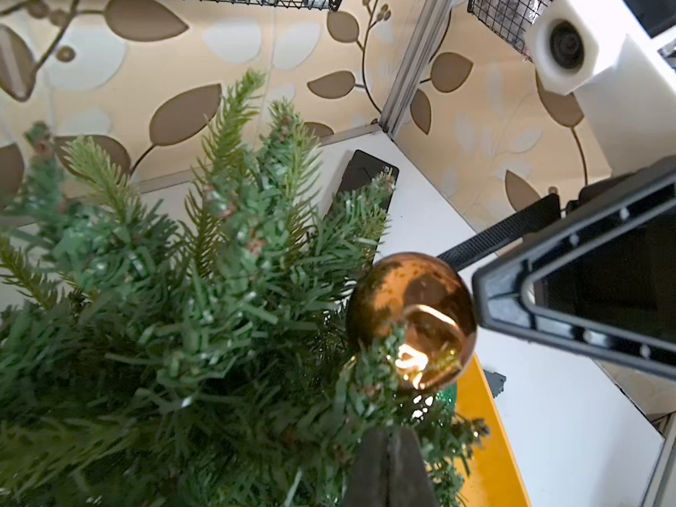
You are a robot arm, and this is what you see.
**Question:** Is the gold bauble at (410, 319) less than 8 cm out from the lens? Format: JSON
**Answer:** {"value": false}

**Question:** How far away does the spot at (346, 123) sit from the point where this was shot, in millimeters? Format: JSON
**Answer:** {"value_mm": 785}

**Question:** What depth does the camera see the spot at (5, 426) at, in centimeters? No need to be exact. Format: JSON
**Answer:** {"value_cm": 12}

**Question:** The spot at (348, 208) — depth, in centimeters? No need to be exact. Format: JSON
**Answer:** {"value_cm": 14}

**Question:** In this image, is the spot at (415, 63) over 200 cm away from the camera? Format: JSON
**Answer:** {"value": false}

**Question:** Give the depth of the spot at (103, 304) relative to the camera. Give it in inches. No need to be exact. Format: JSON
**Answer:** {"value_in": 4}

